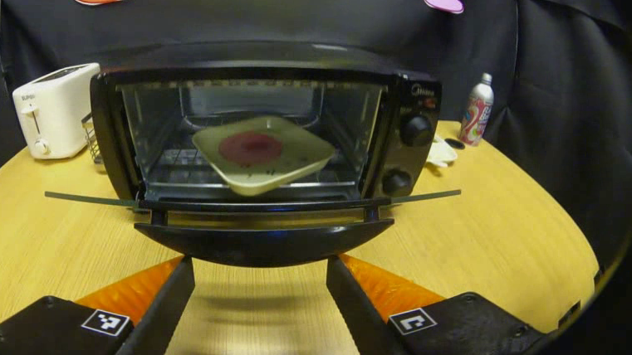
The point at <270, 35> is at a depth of 524 mm.
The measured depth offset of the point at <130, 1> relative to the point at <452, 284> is 125 mm.
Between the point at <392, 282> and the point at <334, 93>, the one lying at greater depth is the point at <334, 93>.
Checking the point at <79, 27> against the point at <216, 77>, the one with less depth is the point at <216, 77>.
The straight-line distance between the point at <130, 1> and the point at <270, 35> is 363 mm.
